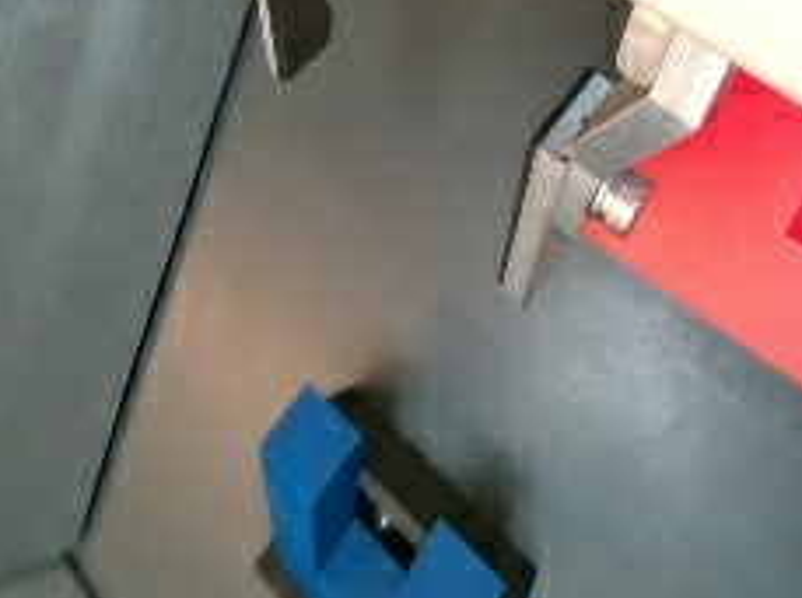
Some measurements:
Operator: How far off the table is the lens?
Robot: 10.7 inches
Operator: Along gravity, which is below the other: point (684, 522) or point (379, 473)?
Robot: point (684, 522)
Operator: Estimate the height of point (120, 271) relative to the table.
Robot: 1.0 inches
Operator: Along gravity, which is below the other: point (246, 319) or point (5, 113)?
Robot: point (246, 319)
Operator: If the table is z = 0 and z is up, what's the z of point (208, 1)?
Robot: 0.9 inches
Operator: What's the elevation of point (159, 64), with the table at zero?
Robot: 1.3 inches
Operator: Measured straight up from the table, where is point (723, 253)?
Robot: 2.1 inches
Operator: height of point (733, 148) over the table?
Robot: 2.1 inches
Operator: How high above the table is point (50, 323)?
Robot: 1.8 inches
